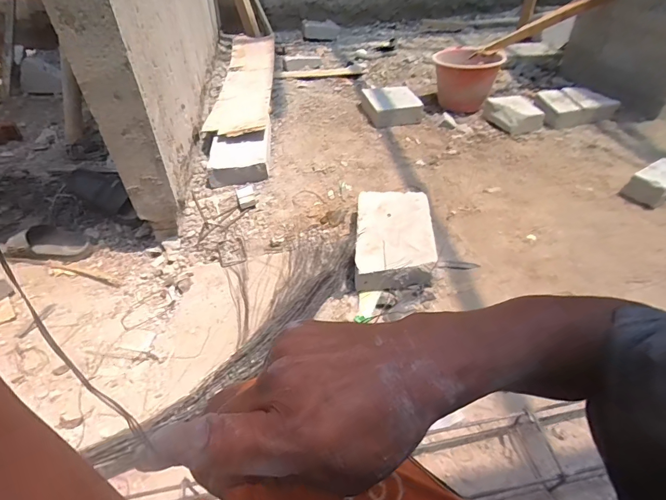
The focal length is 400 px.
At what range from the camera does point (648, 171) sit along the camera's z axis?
120.4cm

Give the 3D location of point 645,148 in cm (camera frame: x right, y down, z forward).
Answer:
(107.5, -34.9, 136.3)

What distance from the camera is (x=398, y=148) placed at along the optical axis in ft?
4.730

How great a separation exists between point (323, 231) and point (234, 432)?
990 millimetres

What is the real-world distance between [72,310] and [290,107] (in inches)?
43.26

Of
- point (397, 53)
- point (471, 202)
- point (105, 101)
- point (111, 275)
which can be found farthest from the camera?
point (397, 53)

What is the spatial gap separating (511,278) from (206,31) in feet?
5.314

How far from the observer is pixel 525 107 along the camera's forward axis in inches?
56.49

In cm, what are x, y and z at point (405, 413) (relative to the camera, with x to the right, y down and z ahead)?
(3.5, 7.8, 19.0)

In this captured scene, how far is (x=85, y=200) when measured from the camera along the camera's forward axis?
1.191 meters

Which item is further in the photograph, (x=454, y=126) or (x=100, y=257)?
(x=454, y=126)

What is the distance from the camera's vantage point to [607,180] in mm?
1251

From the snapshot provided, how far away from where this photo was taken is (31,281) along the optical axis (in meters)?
1.034

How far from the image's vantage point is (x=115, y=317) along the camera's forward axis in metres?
0.975

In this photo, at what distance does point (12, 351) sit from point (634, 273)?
143.8 centimetres

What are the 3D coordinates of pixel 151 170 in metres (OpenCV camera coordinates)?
(-0.443, -0.195, 0.971)

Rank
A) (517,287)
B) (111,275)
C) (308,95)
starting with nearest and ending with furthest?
(517,287) < (111,275) < (308,95)

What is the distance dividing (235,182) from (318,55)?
1138 millimetres

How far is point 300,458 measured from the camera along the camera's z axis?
0.536ft

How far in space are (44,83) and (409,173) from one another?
1696 millimetres

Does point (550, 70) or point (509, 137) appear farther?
point (550, 70)

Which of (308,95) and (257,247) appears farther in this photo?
(308,95)

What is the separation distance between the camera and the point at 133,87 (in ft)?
2.751
